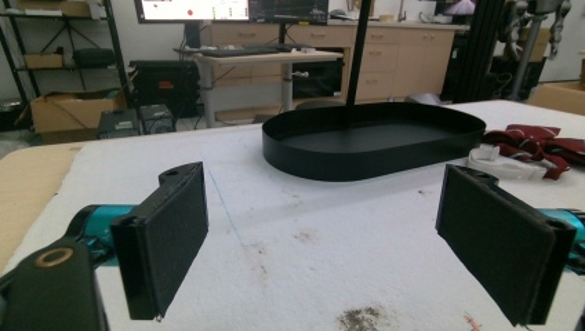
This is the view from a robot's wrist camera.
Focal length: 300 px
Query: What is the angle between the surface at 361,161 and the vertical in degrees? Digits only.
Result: 3
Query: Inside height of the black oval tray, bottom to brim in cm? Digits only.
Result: 3.1
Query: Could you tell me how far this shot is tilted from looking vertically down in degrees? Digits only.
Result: 65
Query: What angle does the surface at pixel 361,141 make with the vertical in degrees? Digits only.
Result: 89
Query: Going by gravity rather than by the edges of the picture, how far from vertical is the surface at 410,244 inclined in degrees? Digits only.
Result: 90
